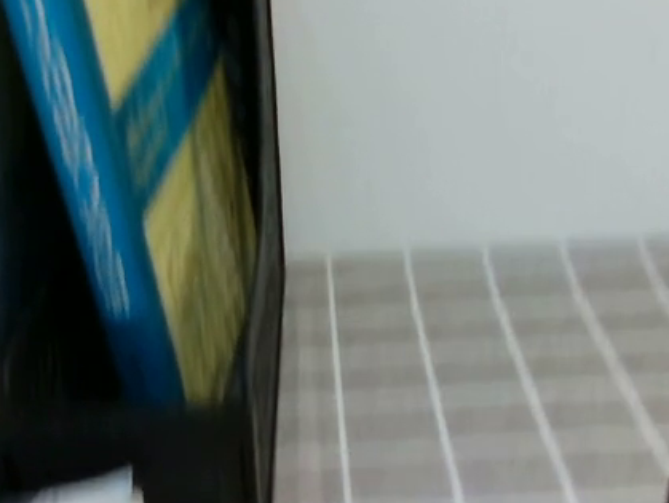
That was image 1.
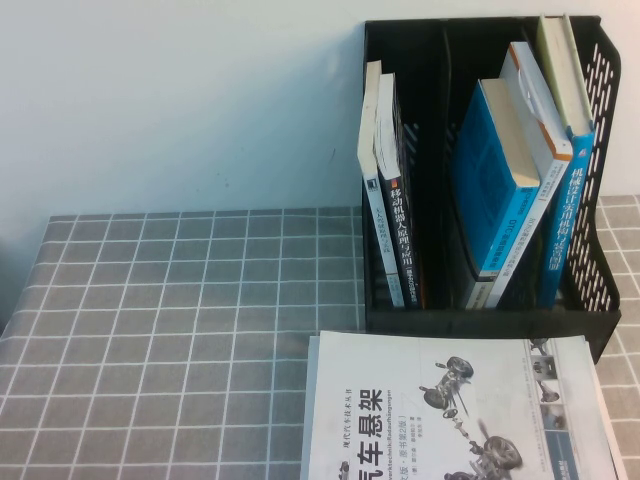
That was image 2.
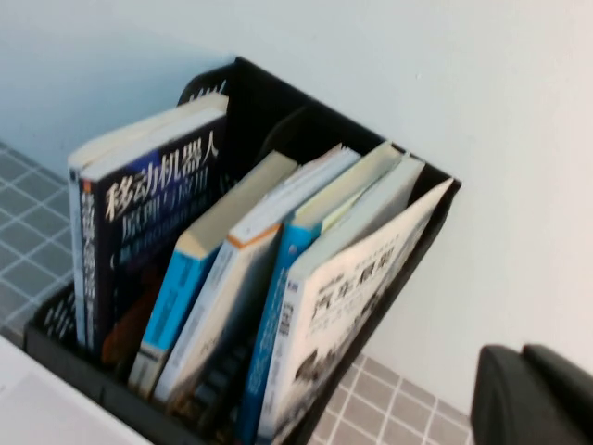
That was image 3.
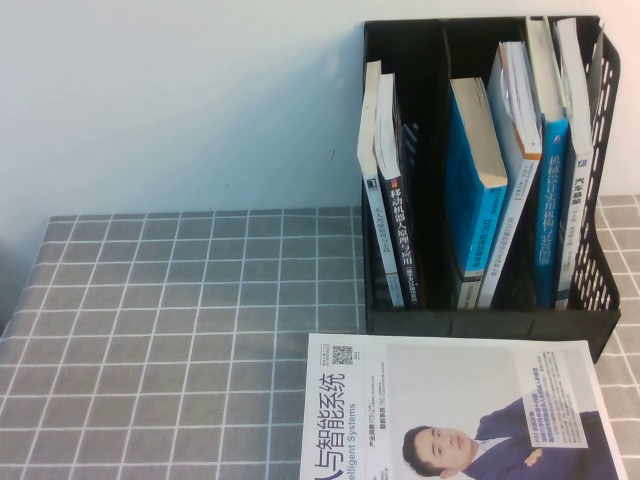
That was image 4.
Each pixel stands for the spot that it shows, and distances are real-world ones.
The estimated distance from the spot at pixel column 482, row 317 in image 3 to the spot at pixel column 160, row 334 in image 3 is 352mm.
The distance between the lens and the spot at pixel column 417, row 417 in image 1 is 470mm.
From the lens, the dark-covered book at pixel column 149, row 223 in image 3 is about 468mm away.
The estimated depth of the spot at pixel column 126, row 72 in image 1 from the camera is 370mm.
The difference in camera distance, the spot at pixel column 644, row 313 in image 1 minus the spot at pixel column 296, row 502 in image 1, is 126mm.
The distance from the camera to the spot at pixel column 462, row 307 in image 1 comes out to 558mm.
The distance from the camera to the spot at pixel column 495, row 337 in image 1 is 530mm.
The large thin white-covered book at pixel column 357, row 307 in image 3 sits 480mm from the camera.
